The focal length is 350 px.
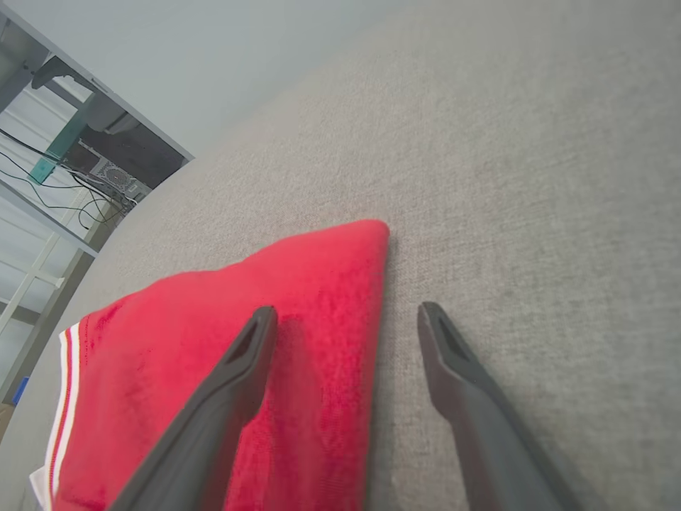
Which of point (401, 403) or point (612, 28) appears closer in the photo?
point (401, 403)

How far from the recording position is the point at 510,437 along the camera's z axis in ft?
0.203

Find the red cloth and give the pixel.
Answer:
[301, 333]

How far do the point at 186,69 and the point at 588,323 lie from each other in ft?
2.255

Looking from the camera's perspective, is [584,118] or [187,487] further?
[584,118]

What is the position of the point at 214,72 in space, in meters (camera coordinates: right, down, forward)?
(-0.216, -0.315, 0.594)

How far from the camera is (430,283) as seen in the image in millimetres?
119

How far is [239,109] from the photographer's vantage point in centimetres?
64.9

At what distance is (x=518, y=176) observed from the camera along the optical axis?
0.391ft

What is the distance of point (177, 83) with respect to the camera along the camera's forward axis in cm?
61.6

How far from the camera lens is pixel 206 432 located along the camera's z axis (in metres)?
0.066

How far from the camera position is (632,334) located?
3.17 inches

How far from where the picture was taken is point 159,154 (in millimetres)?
1106

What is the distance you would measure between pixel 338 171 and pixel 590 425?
15.4 cm

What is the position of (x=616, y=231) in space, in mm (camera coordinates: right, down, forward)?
(75, -6, 93)

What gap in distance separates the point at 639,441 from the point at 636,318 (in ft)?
0.091

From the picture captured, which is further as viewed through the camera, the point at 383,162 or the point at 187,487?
the point at 383,162

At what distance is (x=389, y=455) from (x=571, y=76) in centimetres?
14.5
